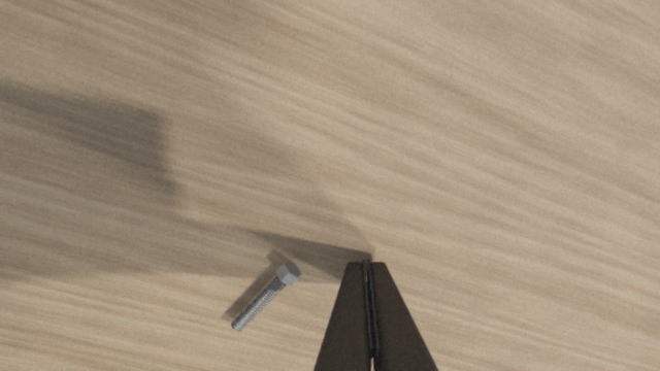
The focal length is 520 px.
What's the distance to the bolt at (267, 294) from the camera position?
around 5.9 inches
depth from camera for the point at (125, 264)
around 5.7 inches
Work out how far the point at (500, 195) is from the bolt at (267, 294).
around 2.9 inches
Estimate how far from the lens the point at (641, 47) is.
around 5.2 inches
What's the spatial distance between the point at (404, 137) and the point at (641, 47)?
around 2.5 inches
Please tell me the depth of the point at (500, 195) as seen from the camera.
around 5.8 inches
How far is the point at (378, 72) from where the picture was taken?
around 5.0 inches
